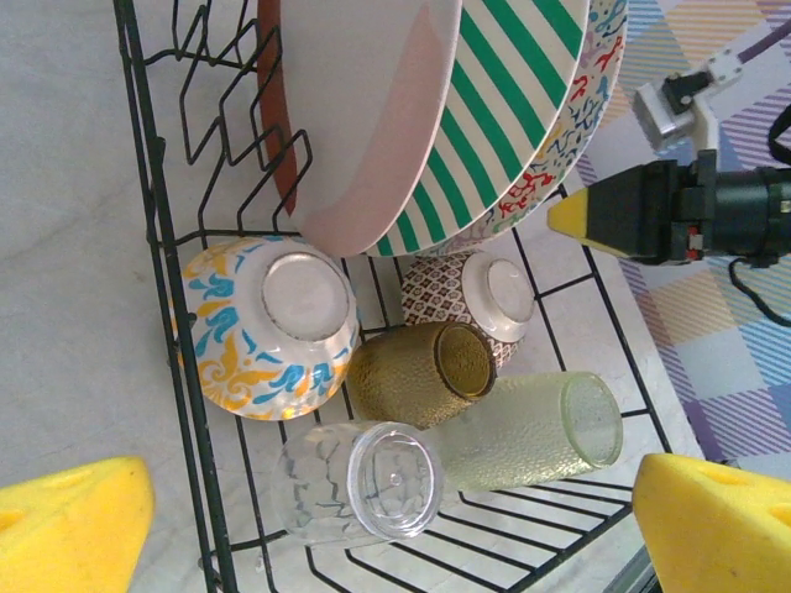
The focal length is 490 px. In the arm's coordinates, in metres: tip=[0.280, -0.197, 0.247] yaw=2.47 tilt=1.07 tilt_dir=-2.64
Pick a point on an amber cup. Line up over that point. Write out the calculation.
Amber cup: pixel (414, 377)
Where the gripper would land: (208, 516)
Offset right in the image ≈ 0.118 m
Offset up in the image ≈ 0.083 m
Image right, in the arm's axes = (cos(yaw), sin(yaw)) = (cos(2.47), sin(2.47)) = (-0.783, 0.622)
Image up, in the arm's axes = (-sin(yaw), cos(yaw)) = (-0.622, -0.783)
Move = offset right * image right + offset up * image up = 0.118 * (-0.783, 0.622) + 0.083 * (-0.622, -0.783) = (-0.144, 0.008) m
New position = tip + move = (0.280, -0.197) + (-0.144, 0.008) = (0.136, -0.189) m
Length of the move = sqrt((-0.144)^2 + 0.008^2) = 0.144 m
Lined up before moving (within 0.02 m)? 0.144 >= 0.02, so no
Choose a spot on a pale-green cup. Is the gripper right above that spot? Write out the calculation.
Pale-green cup: pixel (533, 433)
Where the gripper would land: (208, 516)
Offset right in the image ≈ 0.183 m
Offset up in the image ≈ 0.052 m
Image right, in the arm's axes = (cos(yaw), sin(yaw)) = (cos(2.47), sin(2.47)) = (-0.783, 0.622)
Image up, in the arm's axes = (-sin(yaw), cos(yaw)) = (-0.622, -0.783)
Move = offset right * image right + offset up * image up = 0.183 * (-0.783, 0.622) + 0.052 * (-0.622, -0.783) = (-0.176, 0.073) m
New position = tip + move = (0.280, -0.197) + (-0.176, 0.073) = (0.104, -0.124) m
Length of the move = sqrt((-0.176)^2 + 0.073^2) = 0.191 m
Lined up (within 0.02 m)? 0.191 >= 0.02, so no
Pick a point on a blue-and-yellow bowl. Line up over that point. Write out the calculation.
Blue-and-yellow bowl: pixel (266, 328)
Where the gripper would land: (208, 516)
Offset right in the image ≈ 0.025 m
Offset up in the image ≈ 0.094 m
Image right, in the arm's axes = (cos(yaw), sin(yaw)) = (cos(2.47), sin(2.47)) = (-0.783, 0.622)
Image up, in the arm's axes = (-sin(yaw), cos(yaw)) = (-0.622, -0.783)
Move = offset right * image right + offset up * image up = 0.025 * (-0.783, 0.622) + 0.094 * (-0.622, -0.783) = (-0.078, -0.058) m
New position = tip + move = (0.280, -0.197) + (-0.078, -0.058) = (0.202, -0.255) m
Length of the move = sqrt((-0.078)^2 + (-0.058)^2) = 0.097 m
Lined up before moving (within 0.02 m)? 0.097 >= 0.02, so no
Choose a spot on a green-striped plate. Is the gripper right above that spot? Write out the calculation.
Green-striped plate: pixel (493, 111)
Where the gripper would land: (208, 516)
Offset right in the image ≈ 0.094 m
Offset up in the image ≈ 0.197 m
Image right, in the arm's axes = (cos(yaw), sin(yaw)) = (cos(2.47), sin(2.47)) = (-0.783, 0.622)
Image up, in the arm's axes = (-sin(yaw), cos(yaw)) = (-0.622, -0.783)
Move = offset right * image right + offset up * image up = 0.094 * (-0.783, 0.622) + 0.197 * (-0.622, -0.783) = (-0.196, -0.096) m
New position = tip + move = (0.280, -0.197) + (-0.196, -0.096) = (0.084, -0.293) m
Length of the move = sqrt((-0.196)^2 + (-0.096)^2) = 0.218 m
Lined up (within 0.02 m)? 0.218 >= 0.02, so no
